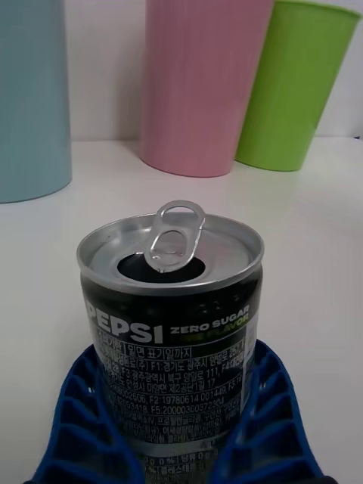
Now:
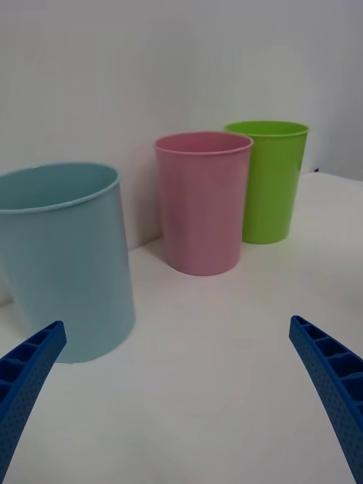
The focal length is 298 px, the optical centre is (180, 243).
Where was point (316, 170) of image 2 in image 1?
[357, 137]
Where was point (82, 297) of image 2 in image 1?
out of view
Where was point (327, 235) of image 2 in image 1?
[349, 182]
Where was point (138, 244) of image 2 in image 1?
[114, 137]
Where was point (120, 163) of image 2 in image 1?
[107, 10]
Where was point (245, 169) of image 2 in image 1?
[258, 28]
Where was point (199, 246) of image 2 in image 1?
[176, 128]
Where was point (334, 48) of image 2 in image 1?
out of view
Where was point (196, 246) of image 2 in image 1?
[172, 128]
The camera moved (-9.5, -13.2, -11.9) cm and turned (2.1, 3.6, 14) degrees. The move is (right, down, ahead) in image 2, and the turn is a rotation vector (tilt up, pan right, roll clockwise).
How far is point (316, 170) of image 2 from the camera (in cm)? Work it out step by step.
Same point in image 1: (357, 137)
Lens distortion: small
With the camera's turn undone = (357, 137) rotated by (-2.1, -3.6, -14) degrees = (303, 117)
Parallax in y = 117 − 170 = -53 px
Pixels from centre = 117 − 243 = -126 px
Depth = (focal length × move down − pixels from centre × move ahead) ÷ parallax = (298 × (-13.2) − (-126) × (-11.9)) ÷ (-53) = (-3933.6 − 1499.4) ÷ (-53) = -5433 ÷ (-53) = 102.5 cm
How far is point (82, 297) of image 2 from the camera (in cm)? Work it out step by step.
Same point in image 1: out of view, so can't triangulate
Depth by eye ≈ 34.2 cm
